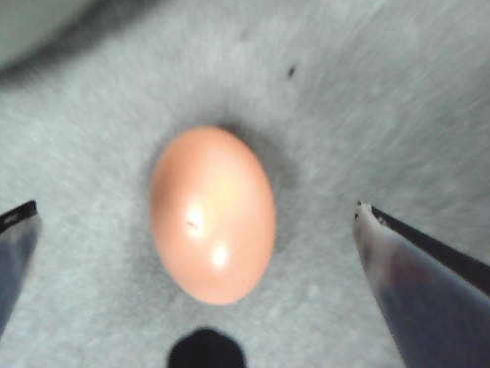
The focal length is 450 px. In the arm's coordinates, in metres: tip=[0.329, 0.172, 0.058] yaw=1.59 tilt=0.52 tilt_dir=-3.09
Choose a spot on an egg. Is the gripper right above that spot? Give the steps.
Egg: at (212, 212)
Where the gripper would land: (199, 211)
Offset right in the image ≈ 0.004 m
Offset up in the image ≈ -0.001 m
Image right, in the arm's axes = (cos(yaw), sin(yaw)) = (cos(1.59), sin(1.59)) = (-0.019, 1.000)
Image up, in the arm's axes = (-sin(yaw), cos(yaw)) = (-1.000, -0.019)
Move = offset right × image right + offset up × image up = 0.004 × (-0.019, 1.000) + (-0.001) × (-1.000, -0.019) = (0.001, 0.004) m
Goal = tip + move = (0.329, 0.172) + (0.001, 0.004) = (0.330, 0.176) m
Length of the move = √(0.001² + 0.004²) = 0.004 m
Lined up (within 0.02 m)? 0.004 < 0.02, so yes
